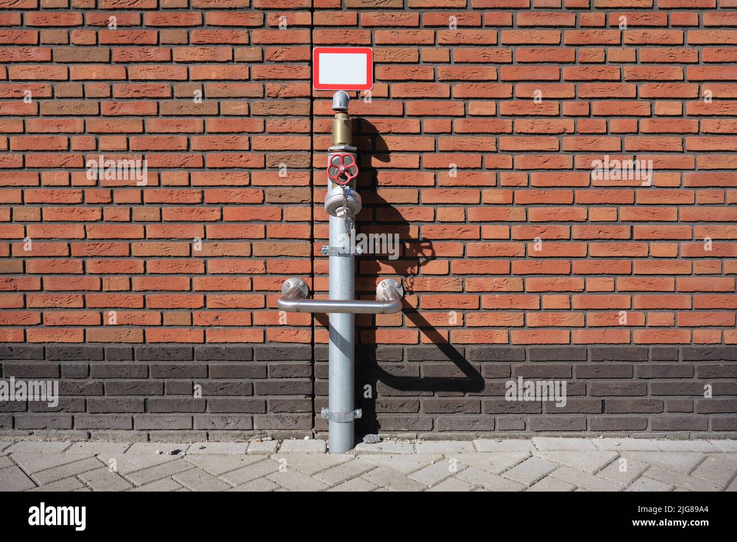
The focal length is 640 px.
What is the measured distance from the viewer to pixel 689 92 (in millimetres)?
3867

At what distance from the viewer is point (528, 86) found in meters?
3.86

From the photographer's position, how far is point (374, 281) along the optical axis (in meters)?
3.92

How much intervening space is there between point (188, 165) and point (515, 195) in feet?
6.49

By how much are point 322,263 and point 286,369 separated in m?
0.69

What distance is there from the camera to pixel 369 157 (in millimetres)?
3873

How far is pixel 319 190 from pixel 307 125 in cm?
40

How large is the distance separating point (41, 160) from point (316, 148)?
1.67 metres

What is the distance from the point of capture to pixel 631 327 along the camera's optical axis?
3965 millimetres

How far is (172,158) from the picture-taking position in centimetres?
388

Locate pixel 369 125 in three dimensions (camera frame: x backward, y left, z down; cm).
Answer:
(-386, -1, -87)

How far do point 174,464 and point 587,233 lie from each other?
277cm

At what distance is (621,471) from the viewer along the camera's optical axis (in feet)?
11.5

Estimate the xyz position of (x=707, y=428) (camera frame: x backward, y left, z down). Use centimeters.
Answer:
(-399, -210, 97)

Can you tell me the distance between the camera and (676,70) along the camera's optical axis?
385 centimetres

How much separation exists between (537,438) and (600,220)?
1.38 m

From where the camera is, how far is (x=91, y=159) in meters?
3.89

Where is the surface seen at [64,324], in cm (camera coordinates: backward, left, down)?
(-397, 187, 33)
